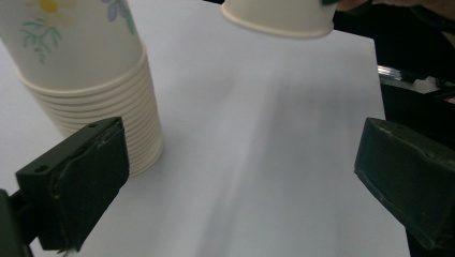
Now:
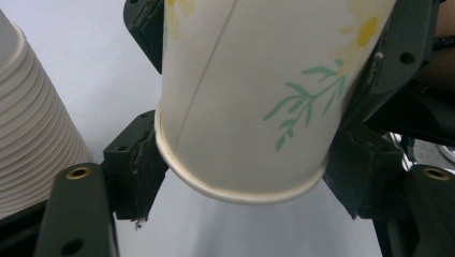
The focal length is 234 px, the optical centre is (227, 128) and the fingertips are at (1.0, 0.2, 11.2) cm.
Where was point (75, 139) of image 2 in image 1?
[152, 132]
